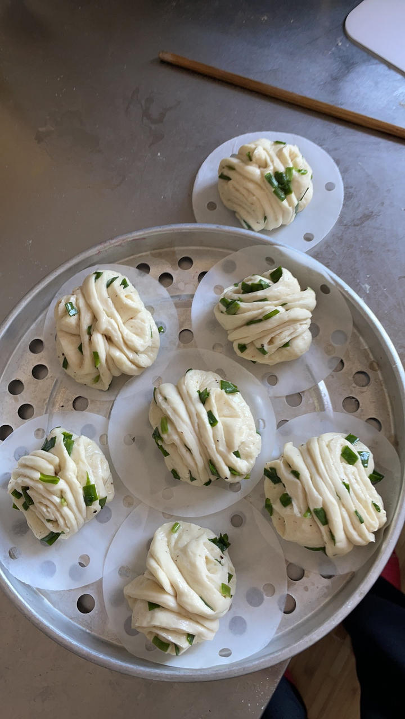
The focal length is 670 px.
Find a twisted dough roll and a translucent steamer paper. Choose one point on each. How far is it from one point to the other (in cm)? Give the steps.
Twisted dough roll: pixel (181, 587), depth ≈ 35.8 cm
Translucent steamer paper: pixel (246, 601), depth ≈ 37.4 cm
Difference in the image plane ≈ 3.8 cm
Depth difference = 37.4 - 35.8 = 1.6 cm
Total distance = √(difference in the image plane² + depth difference²) = √(3.8² + 1.6²) = 4.1 cm
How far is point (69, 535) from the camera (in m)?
0.386
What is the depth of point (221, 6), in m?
0.504
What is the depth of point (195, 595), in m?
0.357
